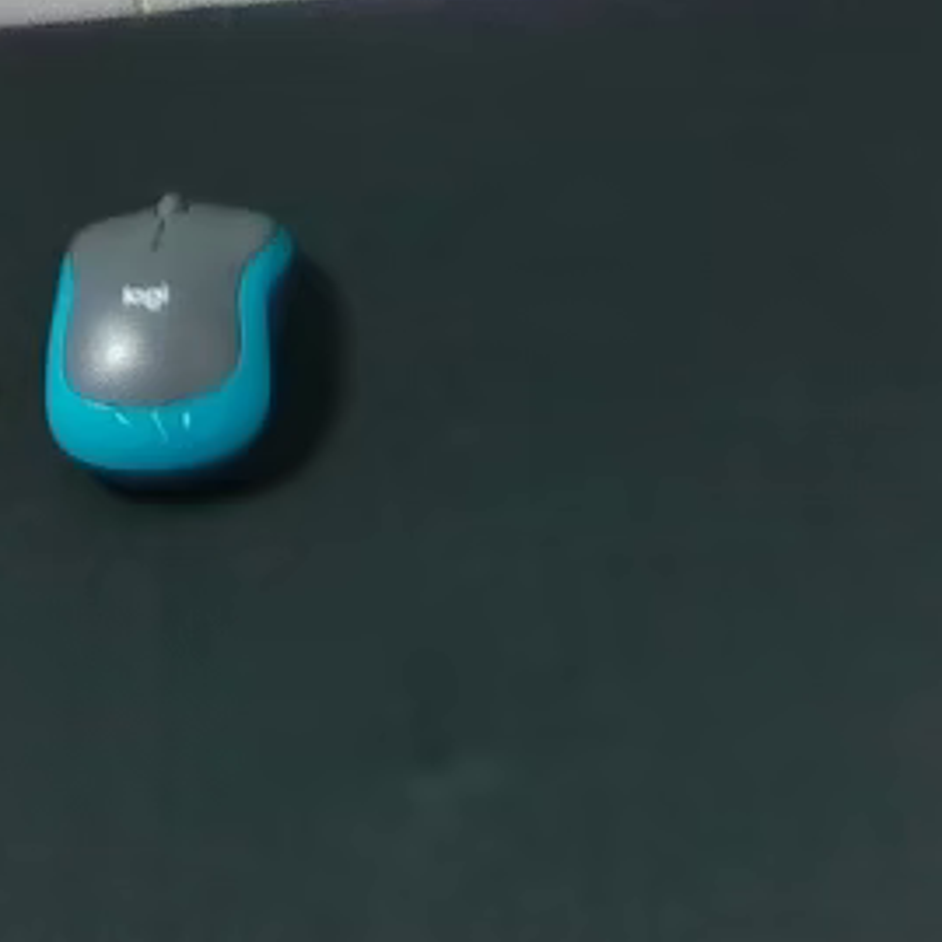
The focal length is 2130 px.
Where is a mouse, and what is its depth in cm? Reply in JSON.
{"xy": [166, 337], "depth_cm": 49.7}
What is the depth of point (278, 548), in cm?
49.5
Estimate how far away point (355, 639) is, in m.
0.474
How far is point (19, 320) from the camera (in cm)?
55.8
